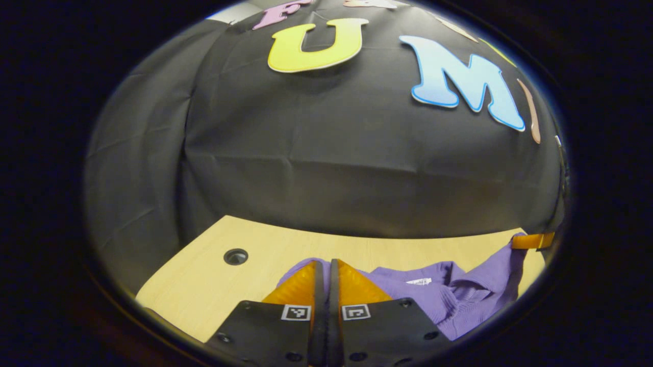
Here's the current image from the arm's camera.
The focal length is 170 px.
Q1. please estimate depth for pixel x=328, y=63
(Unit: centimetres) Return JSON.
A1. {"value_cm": 31.9}

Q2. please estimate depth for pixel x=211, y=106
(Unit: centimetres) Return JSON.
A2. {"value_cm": 45.1}

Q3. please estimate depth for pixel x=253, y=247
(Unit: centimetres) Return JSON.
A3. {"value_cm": 30.5}

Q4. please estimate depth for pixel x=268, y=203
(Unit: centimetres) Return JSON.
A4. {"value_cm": 47.7}

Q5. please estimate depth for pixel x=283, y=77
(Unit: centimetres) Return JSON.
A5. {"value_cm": 36.1}

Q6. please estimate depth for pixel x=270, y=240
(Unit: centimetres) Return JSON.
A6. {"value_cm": 33.4}

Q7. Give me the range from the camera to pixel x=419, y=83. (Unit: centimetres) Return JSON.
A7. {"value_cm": 27.3}

